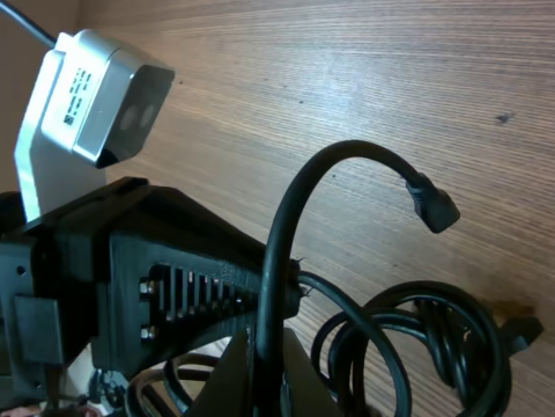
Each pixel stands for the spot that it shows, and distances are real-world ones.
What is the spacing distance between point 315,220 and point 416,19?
0.19 m

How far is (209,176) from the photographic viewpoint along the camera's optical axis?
44.8cm

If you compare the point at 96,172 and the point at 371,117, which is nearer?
the point at 96,172

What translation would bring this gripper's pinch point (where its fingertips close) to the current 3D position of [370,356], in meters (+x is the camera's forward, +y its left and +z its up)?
(0.217, -0.080, -0.088)

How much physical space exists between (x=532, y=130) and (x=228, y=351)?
26.5cm

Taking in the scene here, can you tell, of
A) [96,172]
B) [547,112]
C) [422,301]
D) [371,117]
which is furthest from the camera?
[371,117]

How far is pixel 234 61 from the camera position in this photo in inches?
17.14

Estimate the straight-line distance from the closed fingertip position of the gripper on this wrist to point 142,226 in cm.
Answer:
7.1

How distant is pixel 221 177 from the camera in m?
0.43

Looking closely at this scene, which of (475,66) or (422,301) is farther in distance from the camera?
(475,66)

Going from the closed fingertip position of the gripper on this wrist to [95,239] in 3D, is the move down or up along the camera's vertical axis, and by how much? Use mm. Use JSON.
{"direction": "up", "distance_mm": 24}

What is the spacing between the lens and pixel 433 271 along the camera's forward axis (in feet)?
0.94

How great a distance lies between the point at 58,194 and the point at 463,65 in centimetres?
28.3

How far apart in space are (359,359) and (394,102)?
20.6 cm

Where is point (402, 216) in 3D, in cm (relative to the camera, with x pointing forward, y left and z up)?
(30.3, -10.0, -0.6)

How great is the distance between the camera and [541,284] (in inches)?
9.64

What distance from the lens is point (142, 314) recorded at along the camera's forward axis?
0.14 metres

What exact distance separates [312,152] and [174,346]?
0.821 ft

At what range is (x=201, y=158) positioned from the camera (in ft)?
1.51

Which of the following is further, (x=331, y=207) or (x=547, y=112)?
(x=331, y=207)

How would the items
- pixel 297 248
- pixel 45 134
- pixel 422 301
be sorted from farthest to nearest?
pixel 297 248 > pixel 422 301 > pixel 45 134

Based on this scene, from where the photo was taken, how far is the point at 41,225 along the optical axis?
0.415 feet

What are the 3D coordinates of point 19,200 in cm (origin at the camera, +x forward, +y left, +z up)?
(16.3, 11.6, 0.3)

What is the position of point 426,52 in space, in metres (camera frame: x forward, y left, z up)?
(0.300, -0.118, 0.124)

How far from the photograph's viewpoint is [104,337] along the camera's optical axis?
0.457ft

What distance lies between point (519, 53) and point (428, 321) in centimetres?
19.7

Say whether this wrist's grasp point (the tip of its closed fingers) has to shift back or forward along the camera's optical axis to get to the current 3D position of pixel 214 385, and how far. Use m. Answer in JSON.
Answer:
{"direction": "back", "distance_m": 0.031}
